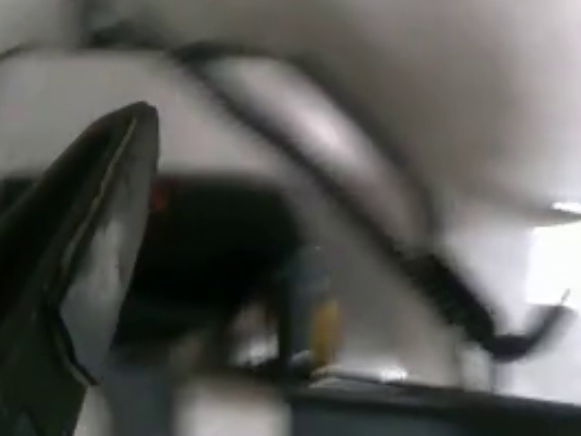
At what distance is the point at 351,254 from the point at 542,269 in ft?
0.941

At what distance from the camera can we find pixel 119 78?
570mm

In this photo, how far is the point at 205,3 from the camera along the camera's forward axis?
2.567 feet

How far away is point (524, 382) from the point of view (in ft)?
2.630

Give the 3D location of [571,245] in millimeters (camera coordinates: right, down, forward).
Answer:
(299, 30, 744)

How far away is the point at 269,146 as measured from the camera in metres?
0.570

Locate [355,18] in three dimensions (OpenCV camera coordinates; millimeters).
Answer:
(68, -209, 738)

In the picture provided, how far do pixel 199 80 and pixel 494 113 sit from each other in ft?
1.060

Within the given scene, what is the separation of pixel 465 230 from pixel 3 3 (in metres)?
0.583

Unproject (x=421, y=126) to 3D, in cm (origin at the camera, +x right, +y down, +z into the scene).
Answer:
(13.9, -9.7, 75.2)

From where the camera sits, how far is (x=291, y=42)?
76.7 centimetres

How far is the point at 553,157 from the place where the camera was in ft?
2.366

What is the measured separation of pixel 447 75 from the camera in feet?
2.384

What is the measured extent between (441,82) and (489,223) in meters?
0.161

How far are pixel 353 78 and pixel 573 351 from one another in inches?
15.14

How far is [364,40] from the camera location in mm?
742

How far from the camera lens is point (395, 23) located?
72.7cm
